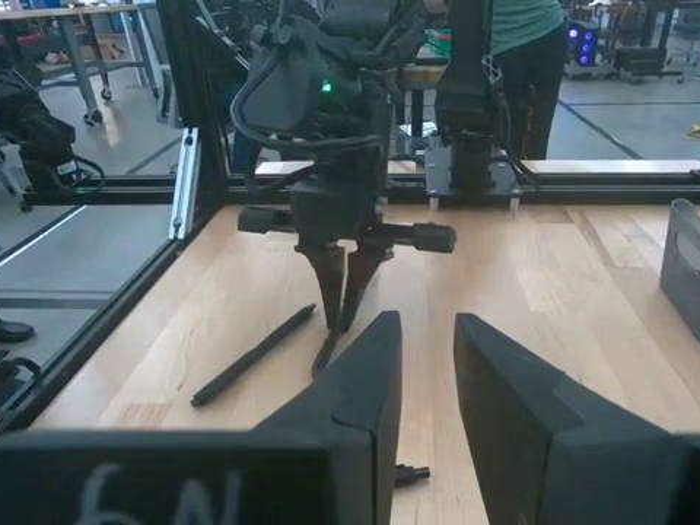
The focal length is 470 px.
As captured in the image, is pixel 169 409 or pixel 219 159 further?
pixel 219 159

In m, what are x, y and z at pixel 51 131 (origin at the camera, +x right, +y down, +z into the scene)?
(-0.403, -0.177, 0.671)

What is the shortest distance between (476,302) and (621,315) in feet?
0.43

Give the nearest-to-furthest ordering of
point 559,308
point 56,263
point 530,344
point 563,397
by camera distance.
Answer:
point 563,397
point 530,344
point 559,308
point 56,263

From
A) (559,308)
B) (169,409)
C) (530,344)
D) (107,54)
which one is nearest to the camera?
(169,409)

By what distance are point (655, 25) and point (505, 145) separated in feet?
18.02

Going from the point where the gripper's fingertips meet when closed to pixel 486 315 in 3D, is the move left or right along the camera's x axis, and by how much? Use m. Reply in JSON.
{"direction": "right", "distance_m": 0.105}

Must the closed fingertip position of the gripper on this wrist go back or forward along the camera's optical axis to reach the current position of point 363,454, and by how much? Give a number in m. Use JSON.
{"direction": "back", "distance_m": 0.055}

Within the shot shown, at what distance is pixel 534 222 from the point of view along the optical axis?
58.4cm

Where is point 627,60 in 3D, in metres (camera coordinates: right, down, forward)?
(2.909, -2.118, 4.691)

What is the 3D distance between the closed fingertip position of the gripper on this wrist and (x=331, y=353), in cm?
29.3

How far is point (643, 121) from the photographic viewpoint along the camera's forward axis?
144.83 inches

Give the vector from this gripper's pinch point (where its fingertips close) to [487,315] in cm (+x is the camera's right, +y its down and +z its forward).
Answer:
(10.6, 3.0, 31.5)

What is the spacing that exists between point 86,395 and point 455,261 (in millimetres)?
358

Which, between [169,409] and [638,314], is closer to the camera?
[169,409]

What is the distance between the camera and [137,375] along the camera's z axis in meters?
0.39

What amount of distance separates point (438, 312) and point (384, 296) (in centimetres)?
5.7

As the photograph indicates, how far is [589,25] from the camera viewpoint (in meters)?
4.68

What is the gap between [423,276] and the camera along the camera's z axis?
48.9 cm

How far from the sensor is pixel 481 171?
62.4cm

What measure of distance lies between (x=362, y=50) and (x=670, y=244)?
32.8 cm

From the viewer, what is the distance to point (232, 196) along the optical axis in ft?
2.25

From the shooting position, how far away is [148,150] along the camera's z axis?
3536 mm

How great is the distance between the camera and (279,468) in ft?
0.11

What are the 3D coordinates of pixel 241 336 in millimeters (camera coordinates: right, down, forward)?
(-94, 64, 423)

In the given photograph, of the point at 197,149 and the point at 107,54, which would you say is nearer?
the point at 197,149

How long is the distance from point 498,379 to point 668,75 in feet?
21.00
